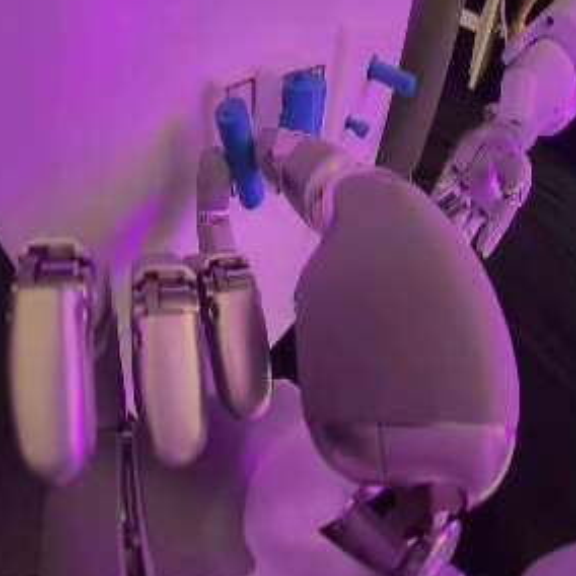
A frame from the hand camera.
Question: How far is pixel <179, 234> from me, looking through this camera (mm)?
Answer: 155 millimeters.

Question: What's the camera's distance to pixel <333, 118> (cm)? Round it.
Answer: 21 centimeters.

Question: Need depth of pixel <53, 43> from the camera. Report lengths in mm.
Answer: 56 millimeters.

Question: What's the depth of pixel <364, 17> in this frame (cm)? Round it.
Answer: 18 centimeters.

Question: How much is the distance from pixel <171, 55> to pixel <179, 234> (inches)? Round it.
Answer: 3 inches.

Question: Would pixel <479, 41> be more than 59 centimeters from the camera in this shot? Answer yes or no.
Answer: Yes.

